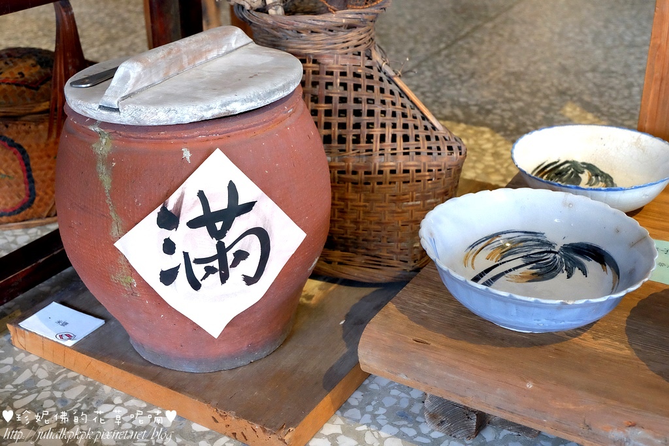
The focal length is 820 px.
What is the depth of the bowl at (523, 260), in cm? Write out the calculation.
Edges: (419, 239), (656, 258)
Real size ≈ 26.6 cm
Size in pixels = sqrt((656 - 419)^2 + (258 - 239)^2) = 238 px
Distance = focal length * real size / size in pixels = 820 * 26.6 / 238 = 91.6 cm
